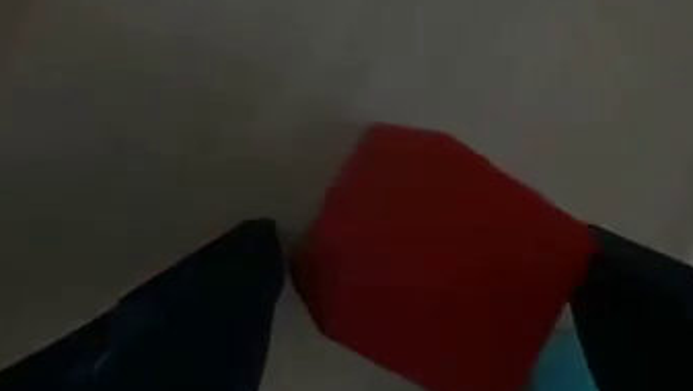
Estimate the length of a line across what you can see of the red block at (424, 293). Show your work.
Actual size ≈ 3.1 cm
Opposite edges: (386, 367), (491, 165)
Size in the image = √((491 − 386)² + (367 − 165)²) = 228 px
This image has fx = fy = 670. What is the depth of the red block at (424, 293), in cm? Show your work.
Depth = focal length × actual size / size in the image = 670 × 3.1 / 228 = 9.1 cm
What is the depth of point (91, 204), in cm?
10.4
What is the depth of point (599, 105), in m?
0.124
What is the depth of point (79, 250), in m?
0.104
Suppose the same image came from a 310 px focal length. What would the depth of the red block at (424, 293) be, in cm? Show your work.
Depth = focal length × actual size / size in the image = 310 × 3.1 / 228 = 4.2 cm
